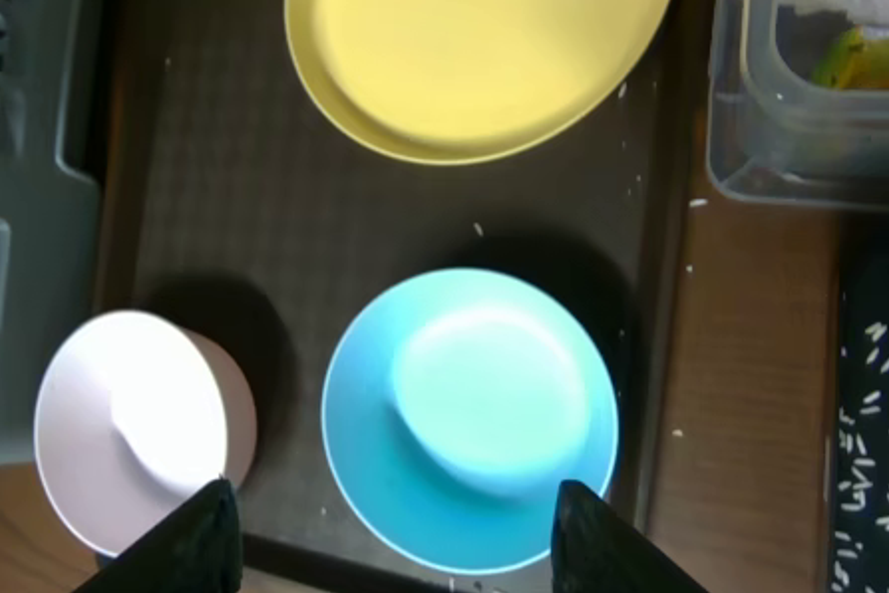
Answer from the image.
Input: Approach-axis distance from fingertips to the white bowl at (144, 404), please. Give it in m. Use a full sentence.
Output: In the gripper's forward direction, the gap from the tips to the white bowl at (144, 404) measures 0.231 m.
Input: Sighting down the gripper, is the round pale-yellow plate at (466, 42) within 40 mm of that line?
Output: No.
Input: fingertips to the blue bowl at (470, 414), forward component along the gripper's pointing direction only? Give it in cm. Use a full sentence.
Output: Ignoring sideways offset, the blue bowl at (470, 414) is ahead of the fingertips along the tool axis by 18.0 cm.
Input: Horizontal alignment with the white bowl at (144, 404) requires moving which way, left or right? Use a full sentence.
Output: In the photo, the white bowl at (144, 404) is found to the left of the gripper.
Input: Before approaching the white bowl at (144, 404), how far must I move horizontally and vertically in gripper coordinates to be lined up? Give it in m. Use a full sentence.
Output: In the gripper frame, pointing the fingers straight at the white bowl at (144, 404) calls for a shift of 0.138 m to the left and 0.132 m down.
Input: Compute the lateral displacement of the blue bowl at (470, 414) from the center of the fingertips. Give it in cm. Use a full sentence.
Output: Lining my fingers up with the blue bowl at (470, 414) takes a sideways move of 3.7 cm to the right.
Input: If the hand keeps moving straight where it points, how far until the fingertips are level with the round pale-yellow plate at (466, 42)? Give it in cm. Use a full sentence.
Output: Along the gripper's pointing direction, the round pale-yellow plate at (466, 42) lies ahead of the fingertips by 26.3 cm.
